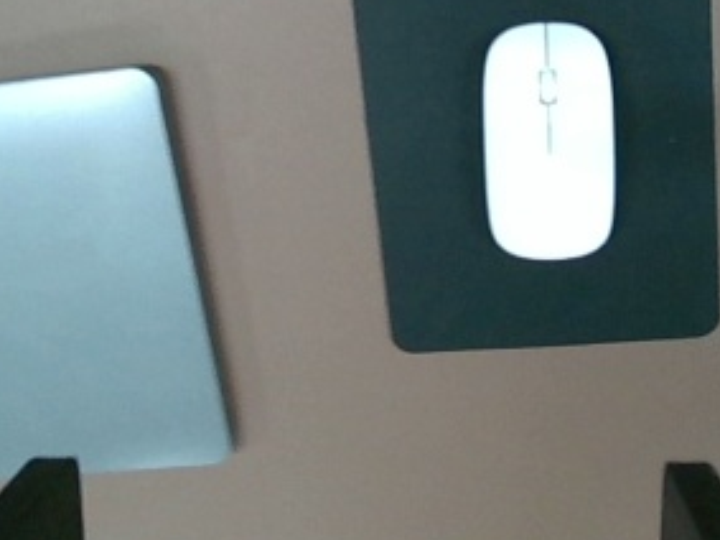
[request] Hit the white mouse from its left side, as seen in the image: would it move toward the picture's middle?
[reply] No
[request] A person stands in front of the camera, facing it. Which of their hands, right or left, is nearer to the white mouse?
[reply] Left
